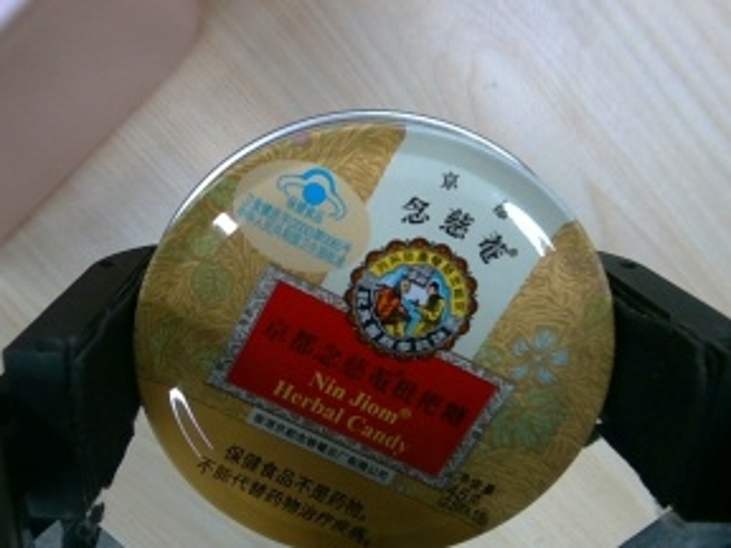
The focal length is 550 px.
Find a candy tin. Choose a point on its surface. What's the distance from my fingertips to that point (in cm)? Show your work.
Where the fingertips would meet: pixel (352, 275), depth ≈ 11.2 cm
Candy tin: pixel (374, 323), depth ≈ 6.8 cm
Forward = object depth - fingertip depth = 6.8 - 11.2 = -4.4 cm
Right of the fingertips ≈ -0.1 cm
Down from the fingertips ≈ 0.3 cm
Total distance = √(forward² + right² + down²) = √((-4.4)² + (-0.1)² + 0.3²) = 4.4 cm
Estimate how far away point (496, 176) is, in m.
0.064
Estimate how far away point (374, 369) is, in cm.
7.0
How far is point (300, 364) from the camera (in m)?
0.070
